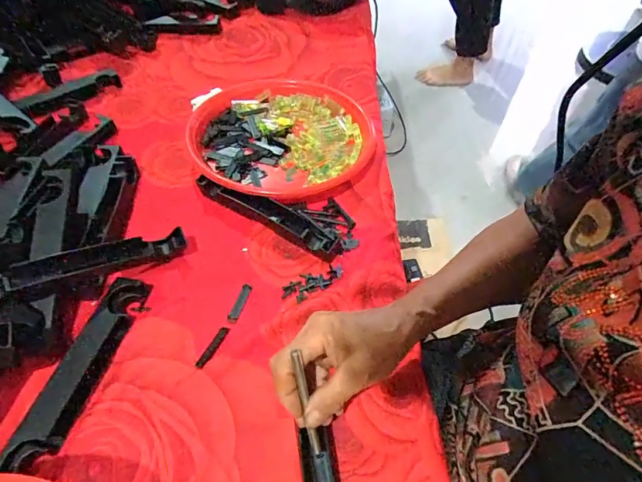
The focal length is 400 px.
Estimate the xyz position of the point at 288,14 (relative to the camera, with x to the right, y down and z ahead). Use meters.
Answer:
(-0.065, -0.454, 0.808)

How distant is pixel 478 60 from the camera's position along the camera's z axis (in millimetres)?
1616

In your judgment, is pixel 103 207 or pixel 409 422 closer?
pixel 409 422

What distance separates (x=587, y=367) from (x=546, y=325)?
0.039 metres

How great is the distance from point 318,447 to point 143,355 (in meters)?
0.188

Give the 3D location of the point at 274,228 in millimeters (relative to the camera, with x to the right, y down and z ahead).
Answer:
(-55, -14, 475)

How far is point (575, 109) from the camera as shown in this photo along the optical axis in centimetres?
203.6

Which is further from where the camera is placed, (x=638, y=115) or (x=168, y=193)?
(x=168, y=193)

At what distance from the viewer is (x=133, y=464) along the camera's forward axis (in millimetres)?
326

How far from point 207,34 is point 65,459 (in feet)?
2.436

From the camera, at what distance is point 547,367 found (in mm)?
235

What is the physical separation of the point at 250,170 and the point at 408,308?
30.1 centimetres

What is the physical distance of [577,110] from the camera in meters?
2.017

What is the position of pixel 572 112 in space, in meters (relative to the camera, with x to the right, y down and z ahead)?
(1.271, -0.648, 2.036)

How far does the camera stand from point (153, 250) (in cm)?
43.7

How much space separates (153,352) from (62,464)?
0.108 m

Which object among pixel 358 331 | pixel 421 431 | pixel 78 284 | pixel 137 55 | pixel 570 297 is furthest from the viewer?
pixel 137 55

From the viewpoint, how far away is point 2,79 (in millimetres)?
683

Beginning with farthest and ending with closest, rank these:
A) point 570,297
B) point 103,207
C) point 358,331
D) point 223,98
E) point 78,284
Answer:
point 223,98 → point 103,207 → point 78,284 → point 358,331 → point 570,297

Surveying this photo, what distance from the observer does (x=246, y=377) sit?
372 mm

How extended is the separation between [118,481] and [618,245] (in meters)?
0.388

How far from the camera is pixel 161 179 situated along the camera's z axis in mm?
542

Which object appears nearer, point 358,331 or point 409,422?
point 358,331
